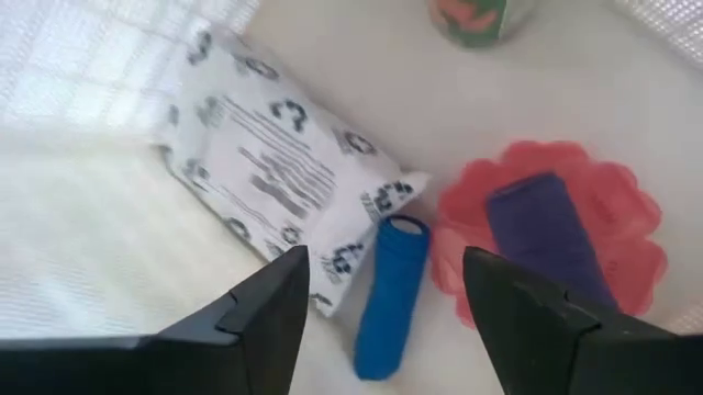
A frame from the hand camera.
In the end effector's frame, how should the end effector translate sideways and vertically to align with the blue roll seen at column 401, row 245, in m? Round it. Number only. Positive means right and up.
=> (0.02, -0.04)
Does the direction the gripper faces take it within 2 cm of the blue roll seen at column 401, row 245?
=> no
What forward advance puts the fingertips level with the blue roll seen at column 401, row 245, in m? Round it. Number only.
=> 0.09
